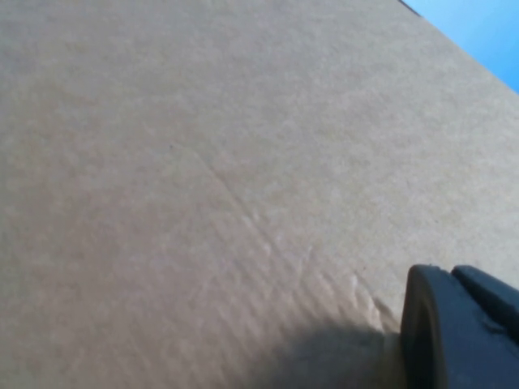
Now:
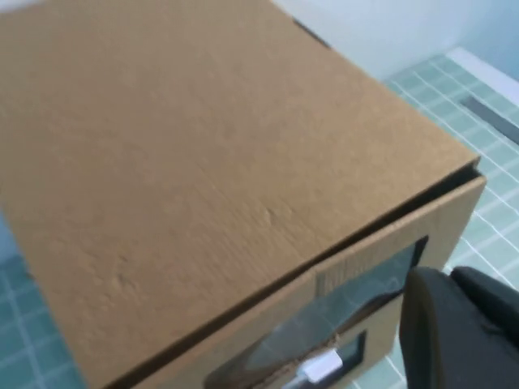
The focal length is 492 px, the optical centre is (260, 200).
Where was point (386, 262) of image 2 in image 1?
out of view
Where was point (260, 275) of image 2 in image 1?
out of view
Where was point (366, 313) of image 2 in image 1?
out of view
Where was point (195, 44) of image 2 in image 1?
out of view
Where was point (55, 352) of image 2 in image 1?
out of view
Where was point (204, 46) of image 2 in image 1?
out of view
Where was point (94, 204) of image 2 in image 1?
out of view
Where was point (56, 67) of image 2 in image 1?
out of view
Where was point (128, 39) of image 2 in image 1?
out of view
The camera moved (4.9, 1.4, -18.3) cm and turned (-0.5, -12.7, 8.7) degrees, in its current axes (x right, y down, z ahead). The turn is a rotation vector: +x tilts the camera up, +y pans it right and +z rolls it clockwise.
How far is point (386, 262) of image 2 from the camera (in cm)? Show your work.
Same point in image 1: out of view, so can't triangulate
Depth ≈ 33.8 cm
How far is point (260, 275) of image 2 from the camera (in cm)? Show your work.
Same point in image 1: out of view, so can't triangulate
Depth ≈ 28.4 cm
